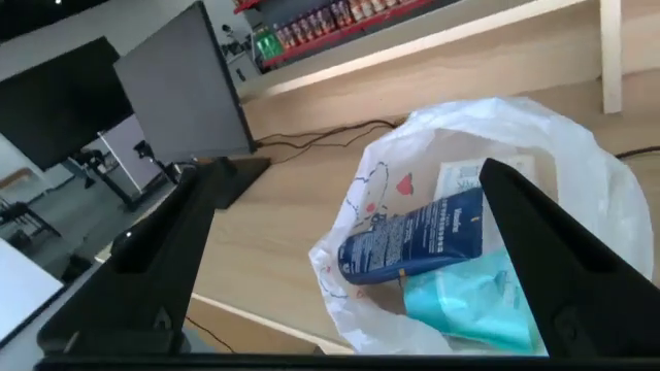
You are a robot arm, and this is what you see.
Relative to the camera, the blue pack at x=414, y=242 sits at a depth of 31 cm.
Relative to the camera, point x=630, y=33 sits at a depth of 48 cm.
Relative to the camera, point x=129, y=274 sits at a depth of 8 cm.
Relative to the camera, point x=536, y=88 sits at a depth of 58 cm.
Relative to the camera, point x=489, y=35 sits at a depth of 55 cm.
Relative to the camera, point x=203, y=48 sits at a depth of 62 cm.
